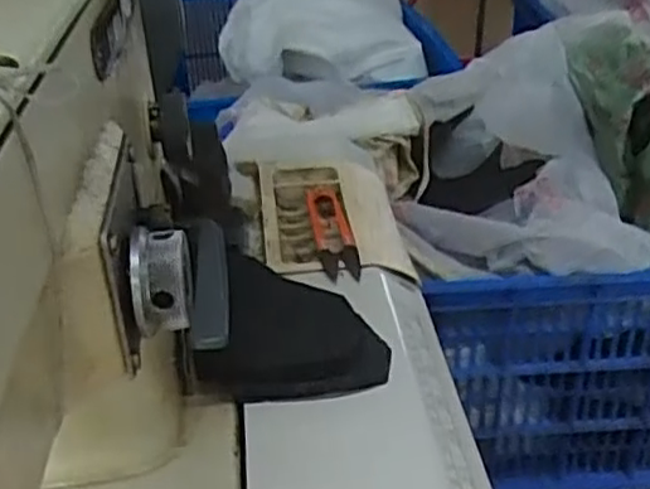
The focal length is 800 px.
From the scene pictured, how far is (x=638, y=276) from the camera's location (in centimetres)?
74.2

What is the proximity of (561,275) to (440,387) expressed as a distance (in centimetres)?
32.9

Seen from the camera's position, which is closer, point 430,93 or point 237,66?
point 430,93

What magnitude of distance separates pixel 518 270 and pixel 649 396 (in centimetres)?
21.4

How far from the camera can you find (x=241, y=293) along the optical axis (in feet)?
1.502

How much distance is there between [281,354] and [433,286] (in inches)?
12.77

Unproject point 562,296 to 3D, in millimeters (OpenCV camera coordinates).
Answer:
(222, 49, 746)

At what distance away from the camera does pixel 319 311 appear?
454mm

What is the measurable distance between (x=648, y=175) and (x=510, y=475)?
1.175ft

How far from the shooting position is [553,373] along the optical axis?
80.5 cm

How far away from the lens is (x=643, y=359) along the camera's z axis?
80.0 centimetres

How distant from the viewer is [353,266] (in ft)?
1.704

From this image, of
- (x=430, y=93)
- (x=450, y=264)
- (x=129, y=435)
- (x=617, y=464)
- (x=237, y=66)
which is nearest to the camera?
(x=129, y=435)

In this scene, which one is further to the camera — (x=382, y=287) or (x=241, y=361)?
(x=382, y=287)

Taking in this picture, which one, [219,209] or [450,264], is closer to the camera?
[219,209]

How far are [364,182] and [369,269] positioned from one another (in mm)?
122

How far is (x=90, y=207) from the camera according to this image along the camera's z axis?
25.9 centimetres

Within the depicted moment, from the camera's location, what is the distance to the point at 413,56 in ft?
4.754

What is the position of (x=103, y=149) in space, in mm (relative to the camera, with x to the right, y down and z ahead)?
(-80, -35, 291)

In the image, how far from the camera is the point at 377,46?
1.424 metres

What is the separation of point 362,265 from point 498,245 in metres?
0.265

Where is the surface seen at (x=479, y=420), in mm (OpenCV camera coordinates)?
(163, 185, 845)

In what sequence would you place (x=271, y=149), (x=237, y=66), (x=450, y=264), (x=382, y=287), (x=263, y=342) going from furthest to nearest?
(x=237, y=66) > (x=450, y=264) > (x=271, y=149) > (x=382, y=287) > (x=263, y=342)
